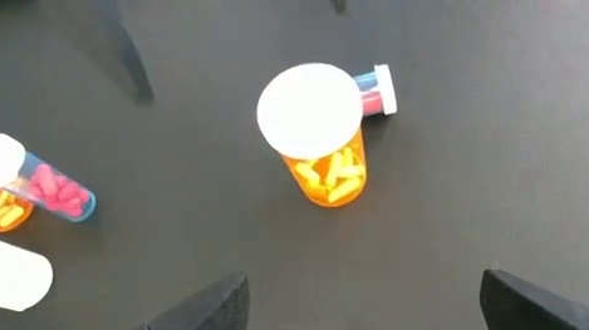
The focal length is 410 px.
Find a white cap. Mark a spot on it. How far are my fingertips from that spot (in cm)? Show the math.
Where the fingertips would meet: at (376, 294), depth ≈ 10.9 cm
White cap: at (309, 112), depth ≈ 17.3 cm
Ahead = object depth - fingertip depth = 17.3 - 10.9 = 6.4 cm
Right of the fingertips ≈ -2.2 cm
Down from the fingertips ≈ -6.6 cm
Distance = √(ahead² + right² + down²) = √(6.4² + (-2.2)² + (-6.6)²) = 9.5 cm
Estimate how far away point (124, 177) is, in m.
0.26
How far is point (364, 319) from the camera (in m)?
0.20
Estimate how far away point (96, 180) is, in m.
0.26
